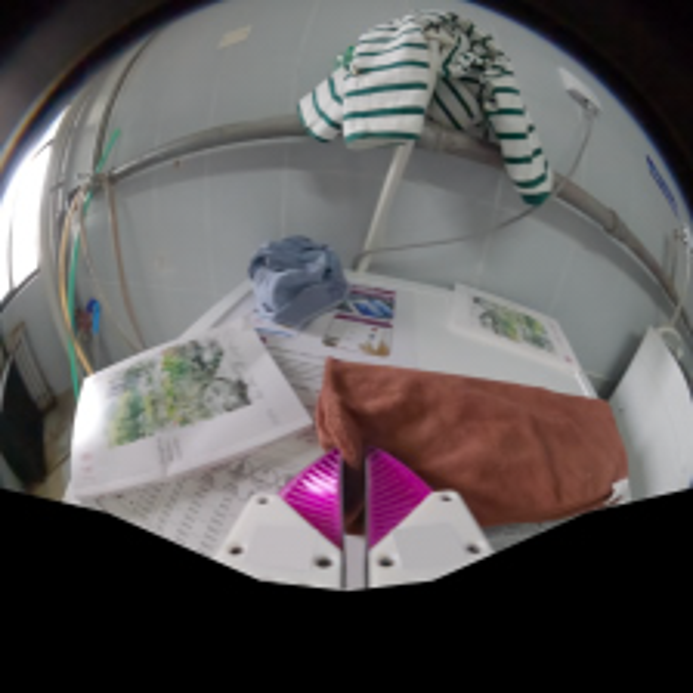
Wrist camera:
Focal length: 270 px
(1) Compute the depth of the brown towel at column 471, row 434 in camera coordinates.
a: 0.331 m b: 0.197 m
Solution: b: 0.197 m
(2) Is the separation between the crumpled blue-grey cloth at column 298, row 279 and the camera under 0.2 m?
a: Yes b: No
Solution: b: No
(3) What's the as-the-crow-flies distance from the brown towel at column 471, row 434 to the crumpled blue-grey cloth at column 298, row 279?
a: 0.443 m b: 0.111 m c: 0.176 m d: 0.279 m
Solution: d: 0.279 m
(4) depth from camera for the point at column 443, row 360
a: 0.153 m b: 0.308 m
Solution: b: 0.308 m
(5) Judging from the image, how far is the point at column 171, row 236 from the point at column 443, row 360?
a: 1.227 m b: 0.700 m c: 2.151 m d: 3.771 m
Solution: b: 0.700 m
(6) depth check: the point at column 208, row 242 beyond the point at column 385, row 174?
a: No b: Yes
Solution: b: Yes
